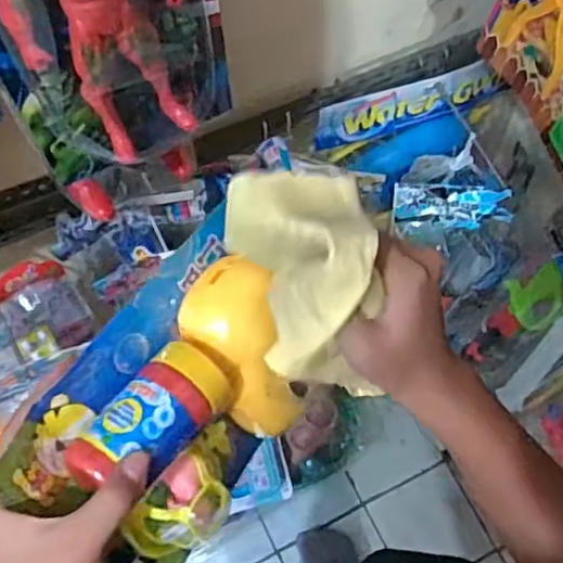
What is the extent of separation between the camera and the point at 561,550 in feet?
1.199

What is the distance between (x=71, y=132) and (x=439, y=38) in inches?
20.87

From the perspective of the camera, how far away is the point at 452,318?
101.7cm

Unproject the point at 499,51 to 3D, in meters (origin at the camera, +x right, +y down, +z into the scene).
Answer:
(0.210, -0.221, 0.643)

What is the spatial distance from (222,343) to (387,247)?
10.9 centimetres

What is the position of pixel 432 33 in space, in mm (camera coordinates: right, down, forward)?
(184, -302, 815)

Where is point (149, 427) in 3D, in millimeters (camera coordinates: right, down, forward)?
(-66, 74, 336)

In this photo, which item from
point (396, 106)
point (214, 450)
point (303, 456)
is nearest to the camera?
point (214, 450)

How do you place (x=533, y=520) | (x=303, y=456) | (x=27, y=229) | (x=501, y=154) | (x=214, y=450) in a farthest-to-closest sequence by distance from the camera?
1. (x=303, y=456)
2. (x=501, y=154)
3. (x=27, y=229)
4. (x=214, y=450)
5. (x=533, y=520)

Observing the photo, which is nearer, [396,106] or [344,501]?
[396,106]

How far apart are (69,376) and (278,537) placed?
43.06 inches

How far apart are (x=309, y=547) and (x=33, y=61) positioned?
1170 mm

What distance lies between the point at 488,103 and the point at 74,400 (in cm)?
79.1

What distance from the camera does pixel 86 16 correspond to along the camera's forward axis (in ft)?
1.211

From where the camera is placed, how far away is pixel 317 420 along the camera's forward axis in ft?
4.214

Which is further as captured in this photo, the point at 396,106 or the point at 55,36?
the point at 396,106

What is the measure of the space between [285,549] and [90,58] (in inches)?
45.21

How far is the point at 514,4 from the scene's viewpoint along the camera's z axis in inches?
23.48

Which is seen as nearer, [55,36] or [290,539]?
[55,36]

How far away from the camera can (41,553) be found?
0.313 metres

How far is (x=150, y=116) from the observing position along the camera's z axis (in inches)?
19.38

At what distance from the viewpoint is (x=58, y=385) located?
1.114 feet

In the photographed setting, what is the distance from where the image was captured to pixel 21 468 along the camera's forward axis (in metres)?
0.328
